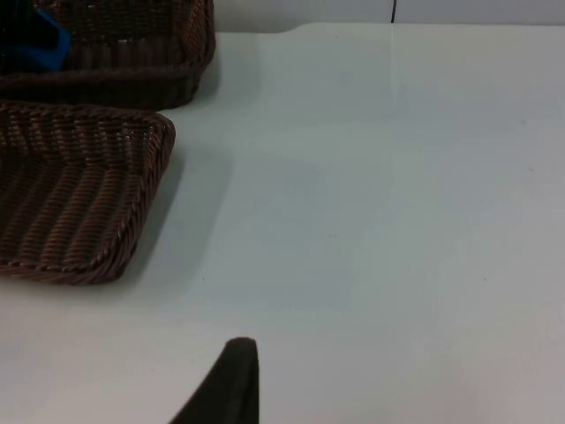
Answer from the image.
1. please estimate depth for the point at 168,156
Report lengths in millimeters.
487
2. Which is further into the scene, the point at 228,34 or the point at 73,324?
point at 228,34
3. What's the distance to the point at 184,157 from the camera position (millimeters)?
570
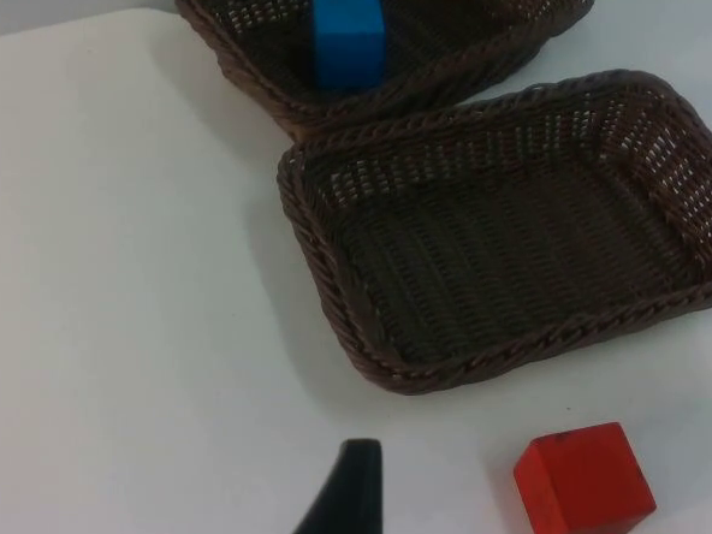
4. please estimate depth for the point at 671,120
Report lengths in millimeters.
518
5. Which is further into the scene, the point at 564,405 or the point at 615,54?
point at 615,54
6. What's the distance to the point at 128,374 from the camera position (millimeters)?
446
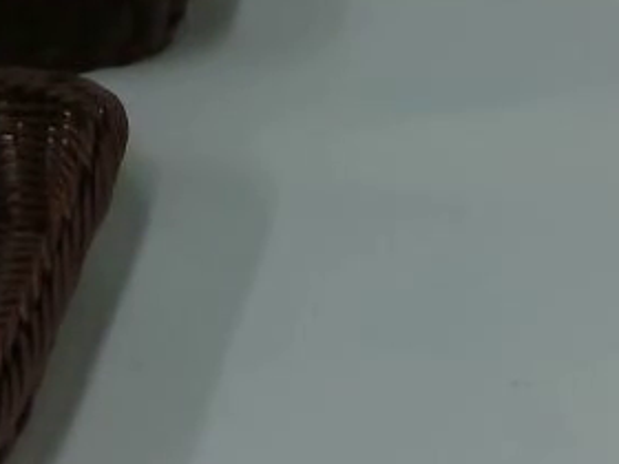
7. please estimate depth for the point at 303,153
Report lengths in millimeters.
588
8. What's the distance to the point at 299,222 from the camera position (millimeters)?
559
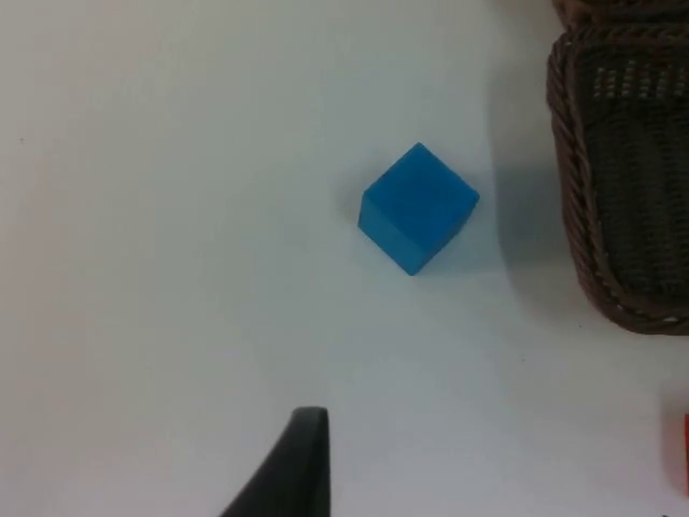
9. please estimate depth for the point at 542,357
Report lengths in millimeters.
402
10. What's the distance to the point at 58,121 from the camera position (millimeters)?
434
